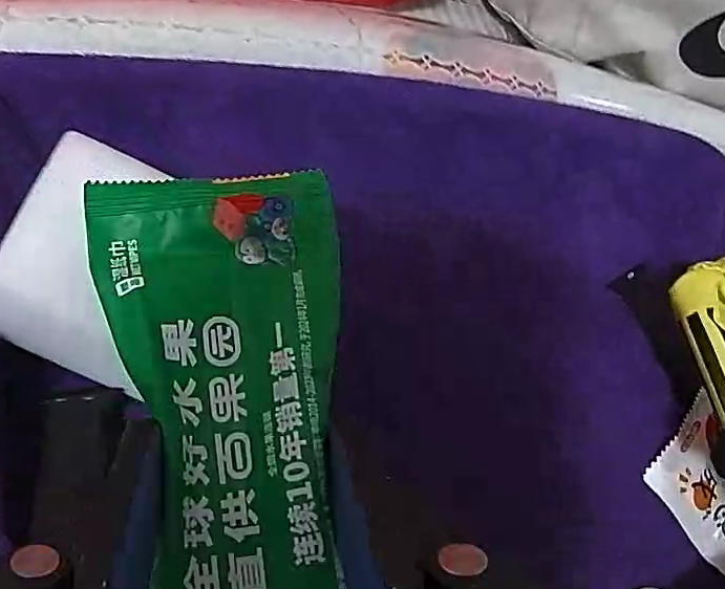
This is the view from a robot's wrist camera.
<question>Going by depth from the camera, is point (657,126) the nearer one relative to point (111,547)? True or false?</question>
<answer>false</answer>
<question>Would you say point (399,35) is behind point (88,56), depth-wise, from the camera's view? True or false?</question>
<answer>true</answer>
<question>how far away is point (298,152) from the camera in this shot</question>
<answer>0.208 metres</answer>
<question>Point (471,562) — depth?</question>
<answer>0.078 metres</answer>
<question>camera to point (661,157) distance pls</question>
<answer>0.272 metres</answer>
<question>Taking depth into account, what's the distance between point (88,56) and point (298,152)?</question>
<answer>0.075 metres</answer>
